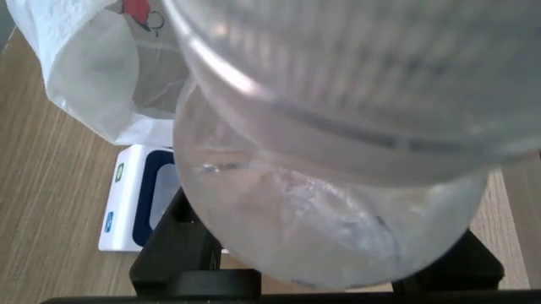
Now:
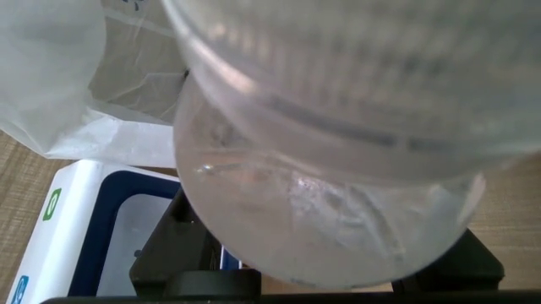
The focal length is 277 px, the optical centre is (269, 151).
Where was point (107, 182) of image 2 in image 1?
[149, 157]
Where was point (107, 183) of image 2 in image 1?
[149, 158]
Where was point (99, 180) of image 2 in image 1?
[144, 156]
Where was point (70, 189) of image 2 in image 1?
[129, 163]
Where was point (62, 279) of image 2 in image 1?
[130, 213]
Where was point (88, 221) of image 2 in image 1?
[140, 181]
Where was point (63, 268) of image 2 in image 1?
[130, 207]
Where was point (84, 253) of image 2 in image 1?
[140, 200]
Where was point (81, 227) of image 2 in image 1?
[137, 185]
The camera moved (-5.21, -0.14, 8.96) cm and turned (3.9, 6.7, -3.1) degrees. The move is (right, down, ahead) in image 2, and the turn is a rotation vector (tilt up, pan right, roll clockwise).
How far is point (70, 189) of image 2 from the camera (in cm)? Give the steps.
Same point in image 1: (129, 163)
Lens distortion: small
With the camera's turn undone = (129, 163) rotated by (-3.9, -6.7, 3.1) degrees = (84, 174)
Parallax in y = 174 - 189 = -15 px
Pixels from centre = 174 - 151 = 23 px
Depth = (focal length × move down - pixels from centre × move ahead) / parallax = (277 × (-0.14) - 23 × 8.96) / (-15) = (-38.78 - 206.08) / (-15) = -244.86 / (-15) = 16.3 cm
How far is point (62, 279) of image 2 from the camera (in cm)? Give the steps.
Same point in image 1: (130, 213)
Lens distortion: small
With the camera's turn undone = (130, 213) rotated by (-3.9, -6.7, 3.1) degrees = (80, 229)
Parallax in y = 229 - 279 = -50 px
Pixels from centre = 229 - 151 = 78 px
Depth = (focal length × move down - pixels from centre × move ahead) / parallax = (277 × (-0.14) - 78 × 8.96) / (-50) = (-38.78 - 698.88) / (-50) = -737.66 / (-50) = 14.8 cm
